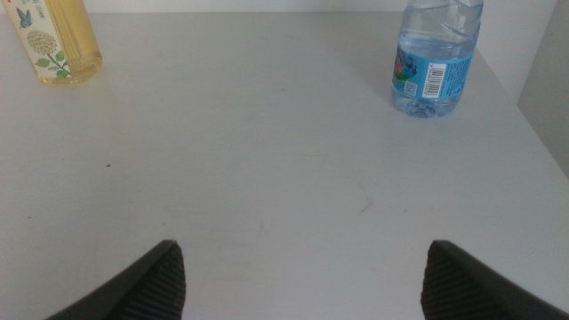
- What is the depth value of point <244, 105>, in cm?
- Around 40.2 cm.
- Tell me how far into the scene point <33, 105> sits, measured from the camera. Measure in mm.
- Estimated at 403 mm.
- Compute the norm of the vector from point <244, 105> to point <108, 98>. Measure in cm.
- I'd say 14.0 cm.
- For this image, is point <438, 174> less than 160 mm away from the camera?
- No
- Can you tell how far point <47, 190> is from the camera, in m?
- It's 0.314 m away.
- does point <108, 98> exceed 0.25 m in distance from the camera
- Yes
